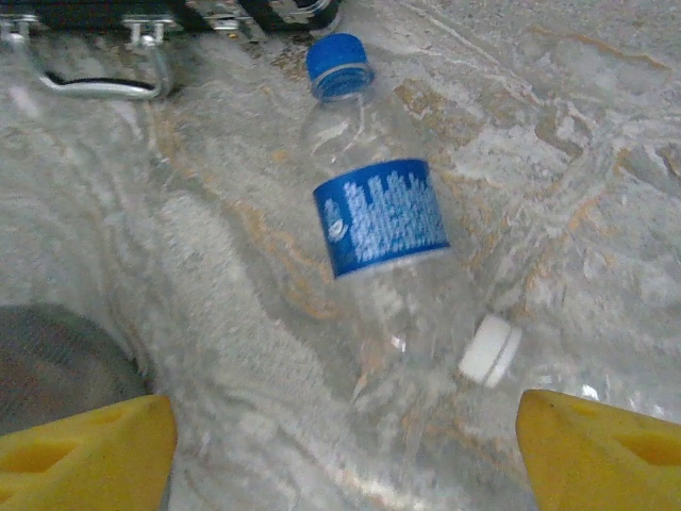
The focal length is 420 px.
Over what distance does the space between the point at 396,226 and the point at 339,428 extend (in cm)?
13.1

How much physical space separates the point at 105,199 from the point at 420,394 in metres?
0.233

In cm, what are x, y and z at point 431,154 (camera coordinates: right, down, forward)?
(4.7, -5.4, 22.0)

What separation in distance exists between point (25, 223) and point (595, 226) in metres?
0.359

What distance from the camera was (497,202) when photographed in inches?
8.37

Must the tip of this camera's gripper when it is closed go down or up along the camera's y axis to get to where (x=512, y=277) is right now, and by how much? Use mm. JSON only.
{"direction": "up", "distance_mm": 25}

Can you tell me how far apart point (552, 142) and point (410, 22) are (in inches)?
3.86

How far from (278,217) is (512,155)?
0.430ft

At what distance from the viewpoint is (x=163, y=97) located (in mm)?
257

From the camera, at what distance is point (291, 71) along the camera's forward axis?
0.238m

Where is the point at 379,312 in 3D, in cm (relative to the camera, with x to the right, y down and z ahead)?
(2.1, 3.1, 23.0)

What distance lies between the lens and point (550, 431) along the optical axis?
80mm

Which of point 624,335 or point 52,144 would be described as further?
point 52,144

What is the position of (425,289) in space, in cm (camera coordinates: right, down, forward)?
(4.5, 1.8, 22.3)

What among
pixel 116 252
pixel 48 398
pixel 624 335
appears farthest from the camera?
pixel 116 252

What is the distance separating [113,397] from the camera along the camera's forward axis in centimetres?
24.1

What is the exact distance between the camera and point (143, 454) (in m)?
0.080

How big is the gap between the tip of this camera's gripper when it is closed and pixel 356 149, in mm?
117

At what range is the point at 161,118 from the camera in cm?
26.1

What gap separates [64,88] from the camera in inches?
10.55

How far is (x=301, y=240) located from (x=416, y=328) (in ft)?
0.266

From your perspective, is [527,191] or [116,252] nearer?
[527,191]

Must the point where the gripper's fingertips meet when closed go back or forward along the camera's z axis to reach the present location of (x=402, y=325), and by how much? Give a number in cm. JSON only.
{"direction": "forward", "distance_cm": 13.3}

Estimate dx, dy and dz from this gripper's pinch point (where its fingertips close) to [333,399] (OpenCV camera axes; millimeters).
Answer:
(-6, 47, 144)

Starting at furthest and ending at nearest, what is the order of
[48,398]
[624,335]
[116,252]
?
[116,252]
[48,398]
[624,335]

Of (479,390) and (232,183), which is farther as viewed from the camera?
(232,183)

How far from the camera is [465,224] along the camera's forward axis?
217 millimetres
